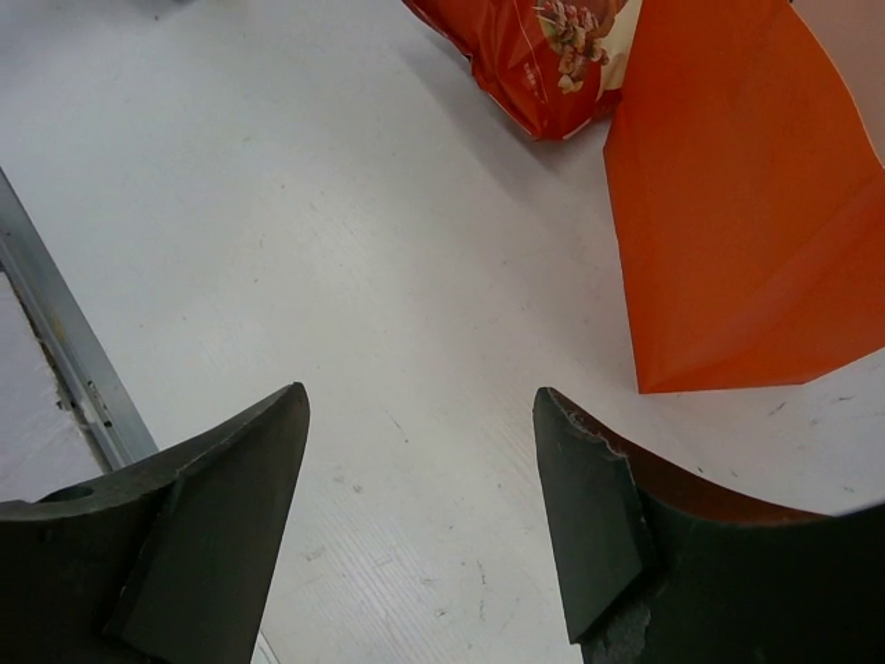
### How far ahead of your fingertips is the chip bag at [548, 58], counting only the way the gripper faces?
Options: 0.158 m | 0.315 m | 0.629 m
0.315 m

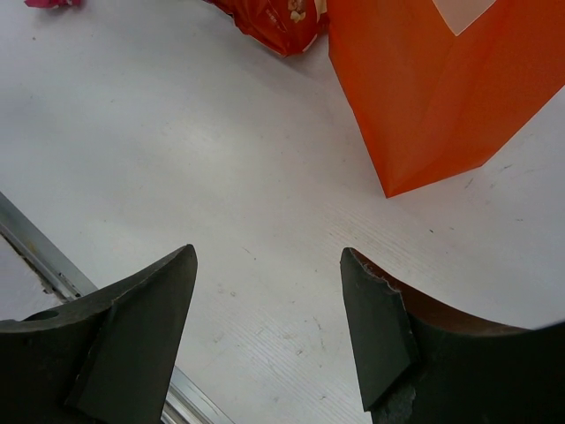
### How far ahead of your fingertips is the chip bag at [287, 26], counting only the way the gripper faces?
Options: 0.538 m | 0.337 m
0.337 m

